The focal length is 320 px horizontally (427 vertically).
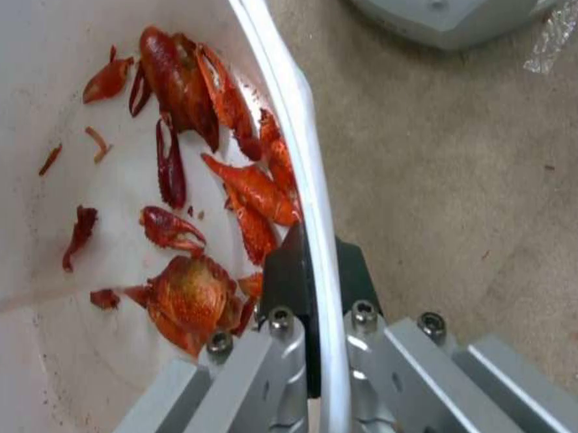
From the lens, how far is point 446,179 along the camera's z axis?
701mm

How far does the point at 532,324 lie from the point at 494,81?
0.38m

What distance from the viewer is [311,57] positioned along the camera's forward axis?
0.80m

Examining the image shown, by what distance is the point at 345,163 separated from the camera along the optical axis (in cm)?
77.0

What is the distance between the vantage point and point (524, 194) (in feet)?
2.15

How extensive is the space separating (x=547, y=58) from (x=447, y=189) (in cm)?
25.9

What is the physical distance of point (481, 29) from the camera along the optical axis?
1.947 ft

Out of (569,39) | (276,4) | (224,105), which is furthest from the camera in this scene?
(276,4)

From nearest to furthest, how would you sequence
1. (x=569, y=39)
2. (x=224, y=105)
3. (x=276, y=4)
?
1. (x=224, y=105)
2. (x=569, y=39)
3. (x=276, y=4)

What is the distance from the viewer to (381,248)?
2.431 ft

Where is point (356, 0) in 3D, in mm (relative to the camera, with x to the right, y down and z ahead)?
(142, -344, 677)

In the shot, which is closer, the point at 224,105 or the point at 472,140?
the point at 224,105

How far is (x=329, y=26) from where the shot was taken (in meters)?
0.78

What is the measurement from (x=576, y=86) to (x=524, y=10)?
167 mm

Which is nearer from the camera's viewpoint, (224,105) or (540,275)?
(224,105)

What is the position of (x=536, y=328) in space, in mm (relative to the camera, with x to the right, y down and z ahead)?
(493, 168, 646)

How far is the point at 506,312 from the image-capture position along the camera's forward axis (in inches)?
26.03

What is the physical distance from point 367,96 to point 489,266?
382 mm

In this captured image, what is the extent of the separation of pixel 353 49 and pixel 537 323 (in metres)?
0.58

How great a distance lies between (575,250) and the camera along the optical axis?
62.9 centimetres

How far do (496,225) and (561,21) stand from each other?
1.030 feet

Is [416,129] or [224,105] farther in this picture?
[416,129]

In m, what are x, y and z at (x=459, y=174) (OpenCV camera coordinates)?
(0.367, -0.068, 0.694)
